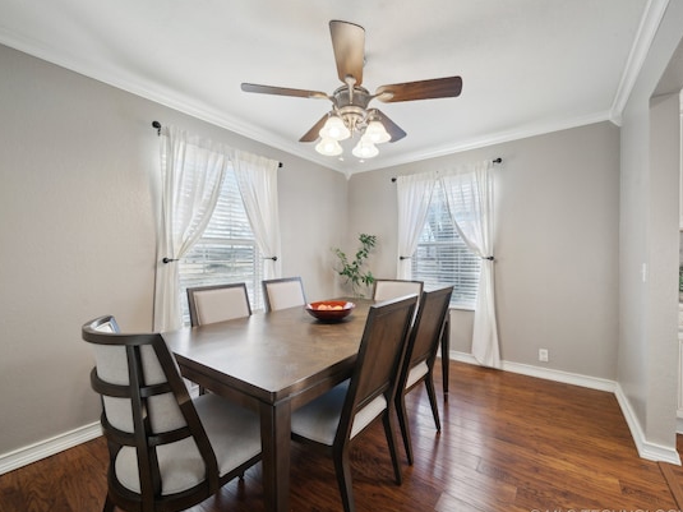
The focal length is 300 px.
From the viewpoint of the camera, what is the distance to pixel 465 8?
1.57 metres

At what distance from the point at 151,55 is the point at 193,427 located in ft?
7.58

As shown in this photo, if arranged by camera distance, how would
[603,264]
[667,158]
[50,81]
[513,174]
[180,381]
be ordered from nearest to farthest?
[180,381]
[667,158]
[50,81]
[603,264]
[513,174]

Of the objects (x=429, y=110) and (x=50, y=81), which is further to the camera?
(x=429, y=110)

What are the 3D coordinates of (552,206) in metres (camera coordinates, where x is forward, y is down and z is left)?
(2.85, -0.49, -2.09)

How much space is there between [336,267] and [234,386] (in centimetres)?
309

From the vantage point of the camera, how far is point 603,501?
1403 millimetres

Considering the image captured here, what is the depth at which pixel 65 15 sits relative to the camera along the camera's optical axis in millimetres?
1720

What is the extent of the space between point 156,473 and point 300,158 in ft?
10.9

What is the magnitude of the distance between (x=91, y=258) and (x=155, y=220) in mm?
501

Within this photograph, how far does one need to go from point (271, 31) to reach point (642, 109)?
2.35 meters

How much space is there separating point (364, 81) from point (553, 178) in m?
2.08

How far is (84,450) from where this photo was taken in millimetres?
1969

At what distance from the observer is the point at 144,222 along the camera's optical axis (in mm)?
2384

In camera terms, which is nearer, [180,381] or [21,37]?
[180,381]

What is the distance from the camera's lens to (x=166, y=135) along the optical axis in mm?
2489

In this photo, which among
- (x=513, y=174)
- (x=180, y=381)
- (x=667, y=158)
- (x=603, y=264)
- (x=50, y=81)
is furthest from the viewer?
(x=513, y=174)

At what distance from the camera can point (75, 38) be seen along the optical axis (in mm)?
1892

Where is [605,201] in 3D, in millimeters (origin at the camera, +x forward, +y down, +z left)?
(2581, -494, -2393)

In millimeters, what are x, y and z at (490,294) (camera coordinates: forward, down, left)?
(3127, 416, -1625)

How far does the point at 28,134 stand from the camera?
1.90m

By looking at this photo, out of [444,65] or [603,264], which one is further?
[603,264]

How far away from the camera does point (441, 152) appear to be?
11.6 feet
